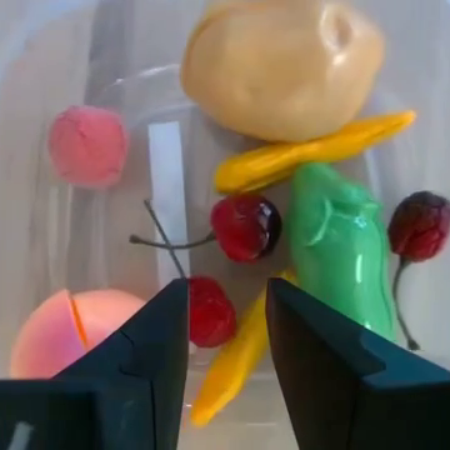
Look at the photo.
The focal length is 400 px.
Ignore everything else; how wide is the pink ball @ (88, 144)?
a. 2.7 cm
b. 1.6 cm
a
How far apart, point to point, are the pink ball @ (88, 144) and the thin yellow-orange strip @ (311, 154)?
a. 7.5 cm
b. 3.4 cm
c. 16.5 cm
a
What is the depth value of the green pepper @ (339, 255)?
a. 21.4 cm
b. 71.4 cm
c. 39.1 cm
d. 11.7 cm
d
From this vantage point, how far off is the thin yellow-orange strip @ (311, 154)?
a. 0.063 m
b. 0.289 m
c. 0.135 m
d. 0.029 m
c
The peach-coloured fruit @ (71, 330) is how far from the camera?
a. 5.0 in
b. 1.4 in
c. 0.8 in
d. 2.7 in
a
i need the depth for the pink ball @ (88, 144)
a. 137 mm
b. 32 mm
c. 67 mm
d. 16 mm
a
